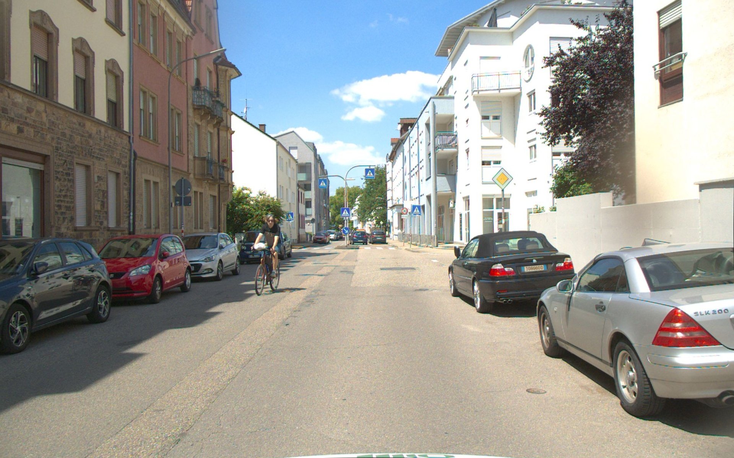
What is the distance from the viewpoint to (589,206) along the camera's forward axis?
14545 mm

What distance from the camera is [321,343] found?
808 cm

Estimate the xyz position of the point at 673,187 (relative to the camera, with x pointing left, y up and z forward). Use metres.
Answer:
(-7.00, 0.84, 14.42)

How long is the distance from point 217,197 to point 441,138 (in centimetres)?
1700

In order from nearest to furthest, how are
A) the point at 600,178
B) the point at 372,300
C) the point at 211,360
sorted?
1. the point at 211,360
2. the point at 372,300
3. the point at 600,178

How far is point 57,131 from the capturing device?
17.2 meters

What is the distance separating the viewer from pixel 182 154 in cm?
2899

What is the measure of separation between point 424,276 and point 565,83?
7315mm

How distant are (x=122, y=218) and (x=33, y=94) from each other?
261 inches

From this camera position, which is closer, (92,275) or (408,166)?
(92,275)

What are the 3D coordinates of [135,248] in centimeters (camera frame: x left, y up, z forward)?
(553, -52, 1439)

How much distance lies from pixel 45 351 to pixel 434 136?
39.4 metres

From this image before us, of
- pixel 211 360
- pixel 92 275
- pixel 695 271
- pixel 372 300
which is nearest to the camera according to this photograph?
pixel 695 271

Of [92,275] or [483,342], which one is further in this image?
[92,275]

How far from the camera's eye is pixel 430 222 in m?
49.8

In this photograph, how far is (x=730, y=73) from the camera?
490 inches

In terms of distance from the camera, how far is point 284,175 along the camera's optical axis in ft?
212

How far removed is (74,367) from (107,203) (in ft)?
47.7

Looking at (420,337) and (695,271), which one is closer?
(695,271)

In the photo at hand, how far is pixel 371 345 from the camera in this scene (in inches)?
315

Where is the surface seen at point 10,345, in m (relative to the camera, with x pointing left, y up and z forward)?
(4.60, -1.46, 7.84)

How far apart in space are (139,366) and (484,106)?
35577 mm

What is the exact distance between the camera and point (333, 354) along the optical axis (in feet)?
24.0
